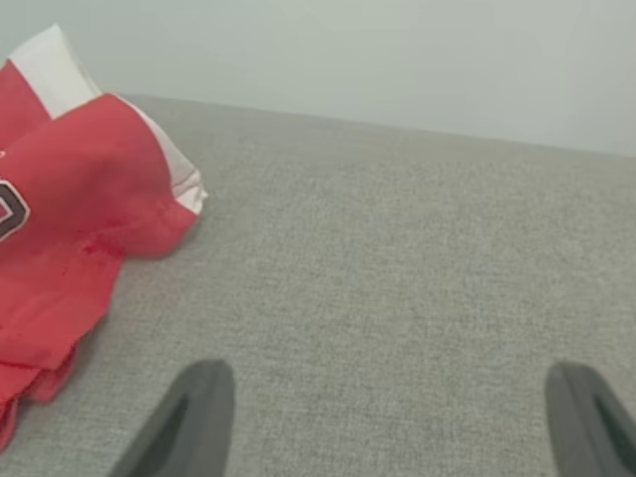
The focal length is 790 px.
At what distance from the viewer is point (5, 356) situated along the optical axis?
0.22 metres

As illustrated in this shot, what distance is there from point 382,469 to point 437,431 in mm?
22

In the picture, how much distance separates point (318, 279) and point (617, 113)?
40.3 centimetres

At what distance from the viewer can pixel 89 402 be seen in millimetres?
229

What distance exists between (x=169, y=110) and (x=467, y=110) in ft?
0.84

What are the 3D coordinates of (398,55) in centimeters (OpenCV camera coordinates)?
(6.1, -13.6, 60.6)

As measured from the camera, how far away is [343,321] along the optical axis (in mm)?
264

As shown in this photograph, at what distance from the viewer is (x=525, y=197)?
1.176 feet

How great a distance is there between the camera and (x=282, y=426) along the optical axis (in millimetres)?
222

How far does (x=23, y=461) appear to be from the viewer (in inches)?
8.28

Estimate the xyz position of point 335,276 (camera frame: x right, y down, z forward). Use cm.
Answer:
(0.6, 1.4, 28.8)

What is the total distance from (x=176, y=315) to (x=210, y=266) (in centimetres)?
3.2

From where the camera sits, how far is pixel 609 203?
1.176ft

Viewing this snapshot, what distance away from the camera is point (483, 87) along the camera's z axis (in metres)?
0.60

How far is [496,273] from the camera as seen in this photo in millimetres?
294

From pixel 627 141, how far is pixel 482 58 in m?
0.13

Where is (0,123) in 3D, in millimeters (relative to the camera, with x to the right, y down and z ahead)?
(-125, -44, 318)
